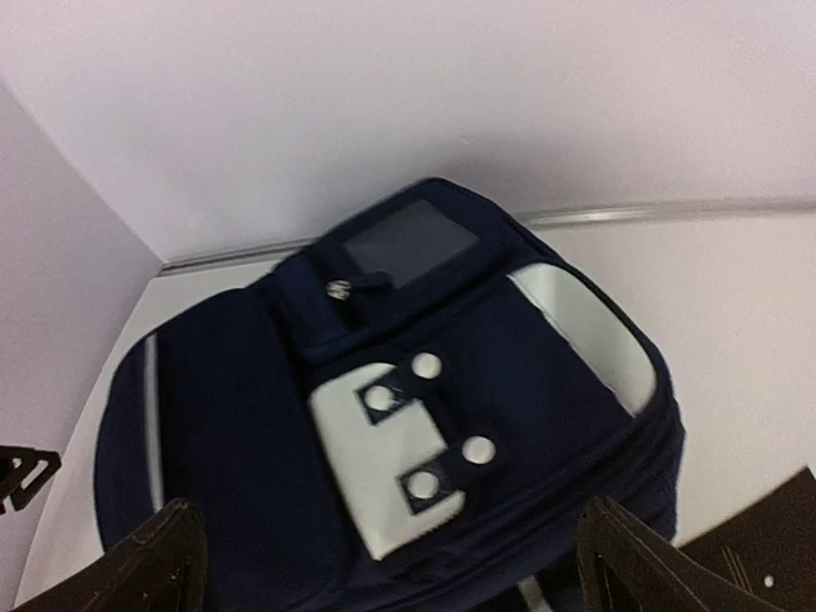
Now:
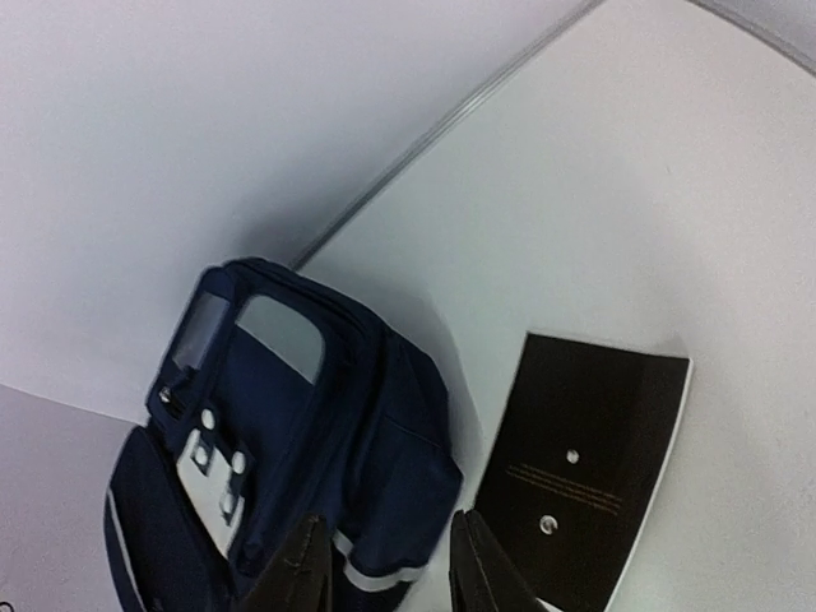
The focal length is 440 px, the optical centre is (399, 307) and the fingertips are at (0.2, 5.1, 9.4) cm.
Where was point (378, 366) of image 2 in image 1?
[669, 427]
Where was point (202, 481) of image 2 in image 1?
[363, 428]
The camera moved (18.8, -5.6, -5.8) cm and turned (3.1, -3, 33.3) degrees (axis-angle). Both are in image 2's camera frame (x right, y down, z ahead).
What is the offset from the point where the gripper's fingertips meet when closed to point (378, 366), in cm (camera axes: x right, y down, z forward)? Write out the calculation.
In image 1: (669, 427)
Lens distortion: too large to triangulate
Depth ≈ 25.8 cm
Right of the camera = (x - centre x) * depth / focal length = (378 - 399) * 25.8 / 440 = -1.2 cm
Down from the camera = (y - centre y) * depth / focal length = (366 - 307) * 25.8 / 440 = 3.5 cm
Offset = (right, down, depth) - fingertips = (-1.2, 3.5, 25.8) - (0.2, 5.1, 9.4) = (-1.4, -1.6, 16.4) cm
Between the fingers? no
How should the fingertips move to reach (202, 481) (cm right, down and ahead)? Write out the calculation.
In image 1: (363, 428)
Lens distortion: too large to triangulate
Depth ≈ 29.8 cm
Right of the camera ≈ -15.2 cm
Down from the camera ≈ 13.4 cm
Offset = (right, down, depth) - fingertips = (-15.2, 13.4, 29.8) - (0.2, 5.1, 9.4) = (-15.4, 8.3, 20.4) cm
Between the fingers? no
